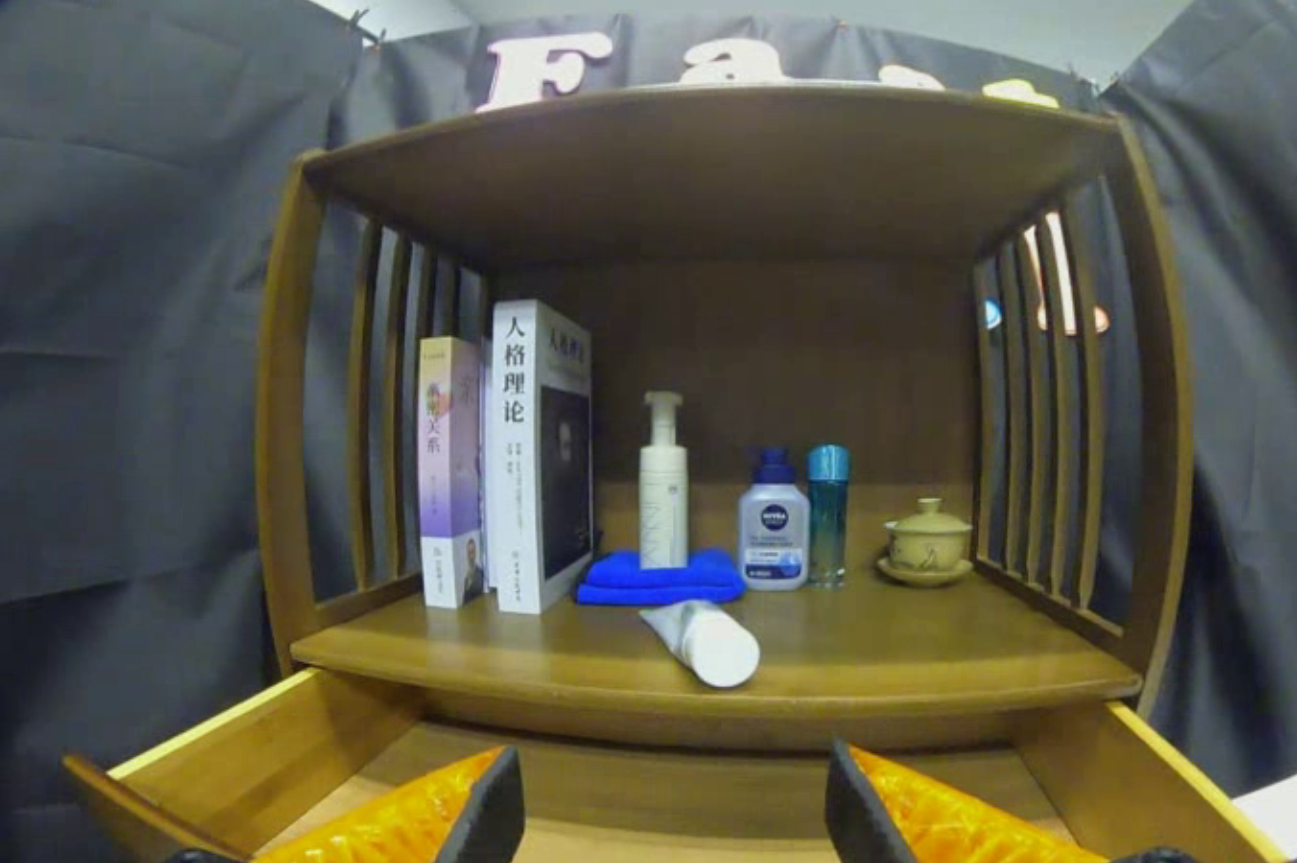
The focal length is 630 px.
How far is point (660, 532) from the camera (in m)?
0.55
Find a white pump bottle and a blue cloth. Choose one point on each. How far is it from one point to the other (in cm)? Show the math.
White pump bottle: pixel (659, 459), depth ≈ 55.1 cm
Blue cloth: pixel (624, 583), depth ≈ 49.6 cm
Offset across the image ≈ 12.1 cm
Depth offset = 55.1 − 49.6 = 5.5 cm
Straight-line distance = √(offset across the image² + depth offset²) = √(12.1² + 5.5²) = 13.3 cm
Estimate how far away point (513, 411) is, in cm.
45.0
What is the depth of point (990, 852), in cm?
8.7
